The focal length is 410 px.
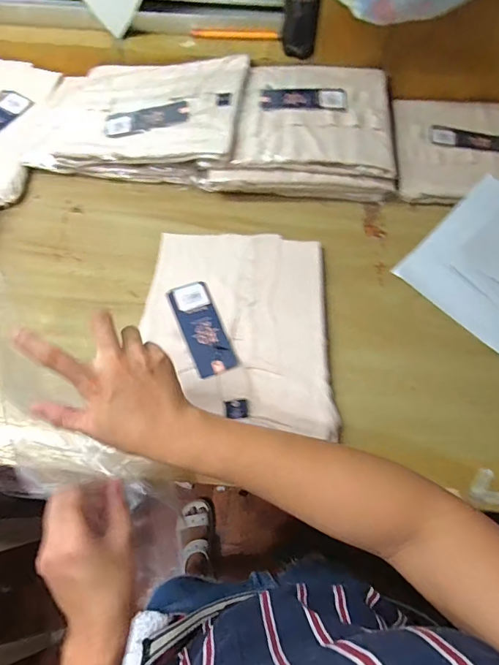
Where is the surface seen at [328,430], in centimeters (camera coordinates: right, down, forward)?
(8.3, 10.2, 42.7)

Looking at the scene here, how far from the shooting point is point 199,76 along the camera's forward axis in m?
0.614

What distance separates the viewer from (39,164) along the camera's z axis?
58.1 centimetres

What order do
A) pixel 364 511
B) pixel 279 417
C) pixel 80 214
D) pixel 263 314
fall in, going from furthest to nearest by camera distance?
1. pixel 80 214
2. pixel 263 314
3. pixel 279 417
4. pixel 364 511

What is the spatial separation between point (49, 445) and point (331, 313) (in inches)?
13.98

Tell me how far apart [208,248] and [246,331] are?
126 mm

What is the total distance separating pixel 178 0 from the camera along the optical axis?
0.608 m

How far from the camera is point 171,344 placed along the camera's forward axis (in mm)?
458

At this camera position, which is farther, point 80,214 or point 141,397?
point 80,214

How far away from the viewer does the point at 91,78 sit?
0.636 metres

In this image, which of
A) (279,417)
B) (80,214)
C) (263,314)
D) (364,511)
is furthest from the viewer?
(80,214)

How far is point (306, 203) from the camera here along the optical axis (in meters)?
0.574

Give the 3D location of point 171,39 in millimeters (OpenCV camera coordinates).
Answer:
(-124, -469, 652)

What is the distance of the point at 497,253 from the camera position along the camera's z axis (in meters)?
0.525

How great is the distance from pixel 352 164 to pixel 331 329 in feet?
0.743

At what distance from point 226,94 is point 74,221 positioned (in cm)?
27.7

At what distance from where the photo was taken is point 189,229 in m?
0.571

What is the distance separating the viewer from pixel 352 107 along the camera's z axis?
0.573 meters

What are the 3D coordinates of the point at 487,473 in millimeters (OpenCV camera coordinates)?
(247, 147, 424)

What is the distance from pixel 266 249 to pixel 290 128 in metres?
0.175

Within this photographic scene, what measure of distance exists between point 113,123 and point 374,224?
39.7cm

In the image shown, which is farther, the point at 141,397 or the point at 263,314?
the point at 263,314

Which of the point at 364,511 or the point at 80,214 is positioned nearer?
the point at 364,511
